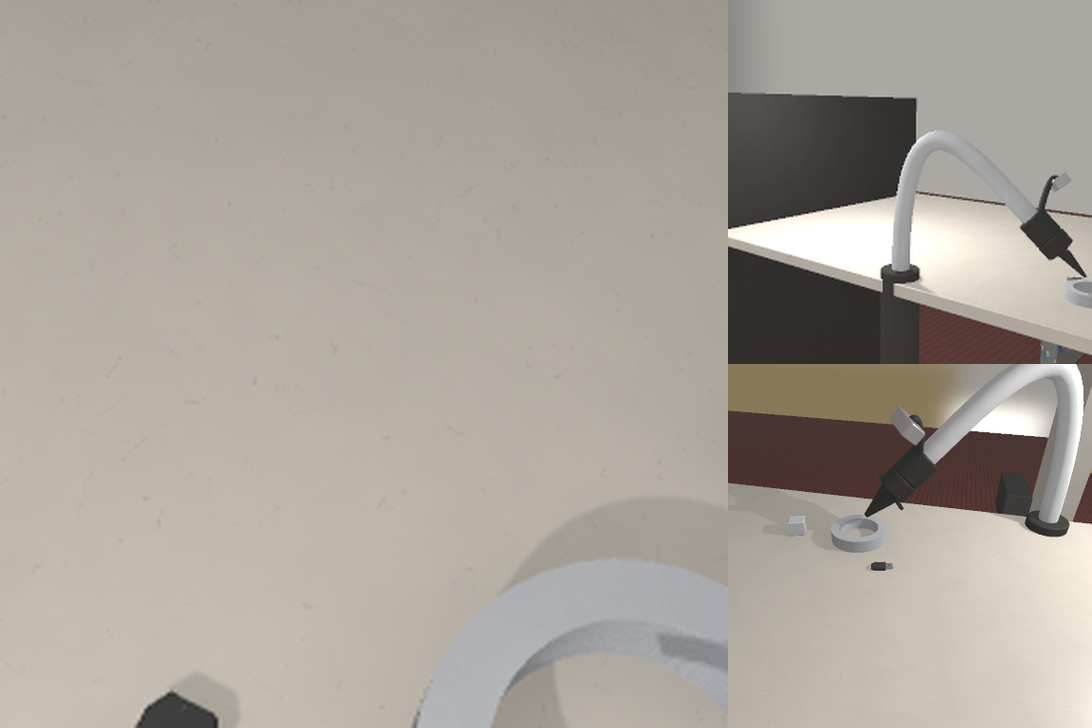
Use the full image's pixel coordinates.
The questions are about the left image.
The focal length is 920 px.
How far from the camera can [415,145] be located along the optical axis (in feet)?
1.130

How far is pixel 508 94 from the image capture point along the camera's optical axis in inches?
14.71

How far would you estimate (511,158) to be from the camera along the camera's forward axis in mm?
346

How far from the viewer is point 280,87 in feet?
1.178

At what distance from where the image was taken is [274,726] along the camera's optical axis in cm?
20.7

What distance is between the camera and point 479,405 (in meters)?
0.271

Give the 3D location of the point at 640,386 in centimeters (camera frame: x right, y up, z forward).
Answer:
(8.7, -0.7, 28.2)

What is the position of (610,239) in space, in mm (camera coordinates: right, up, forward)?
(89, 46, 324)

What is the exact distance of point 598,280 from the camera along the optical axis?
0.310 meters

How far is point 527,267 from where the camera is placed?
0.310 metres

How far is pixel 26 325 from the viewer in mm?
274
